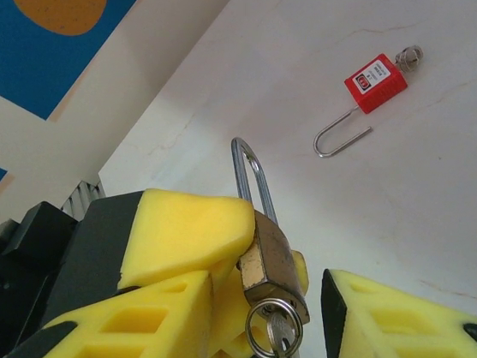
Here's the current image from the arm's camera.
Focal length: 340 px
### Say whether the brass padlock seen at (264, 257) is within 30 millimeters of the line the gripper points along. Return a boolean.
true

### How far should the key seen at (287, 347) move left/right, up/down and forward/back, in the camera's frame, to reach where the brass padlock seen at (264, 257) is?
6 millimeters left; 24 millimeters up; 1 millimeter forward

